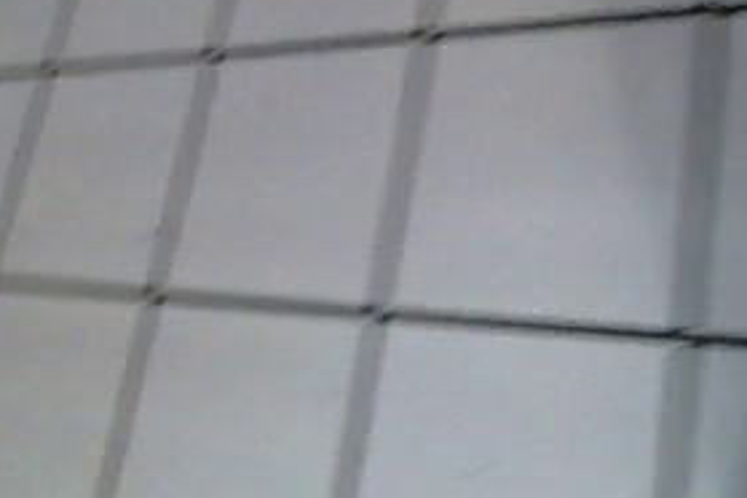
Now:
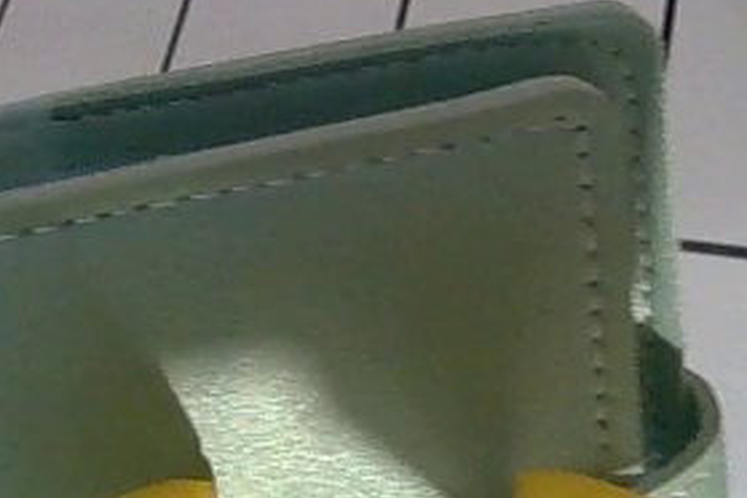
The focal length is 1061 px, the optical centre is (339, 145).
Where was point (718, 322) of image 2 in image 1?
[437, 397]
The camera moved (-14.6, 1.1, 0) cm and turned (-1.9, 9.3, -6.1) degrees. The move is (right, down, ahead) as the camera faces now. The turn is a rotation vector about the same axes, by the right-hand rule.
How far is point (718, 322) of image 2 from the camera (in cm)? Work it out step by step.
Match in image 1: (437, 397)
Lens distortion: small
Corrected for the turn = (437, 397) rotated by (1.9, -9.3, 6.1) degrees = (239, 360)
Shift in x = 239 - 718 = -479 px
Pixels from centre = 239 - 339 = -100 px
Depth = (focal length * move right - pixels from centre * move ahead) / shift = (1061 * (-14.6) - (-100) * 0) / (-479) = (-15490.6 - 0) / (-479) = -15490.6 / (-479) = 32.3 cm
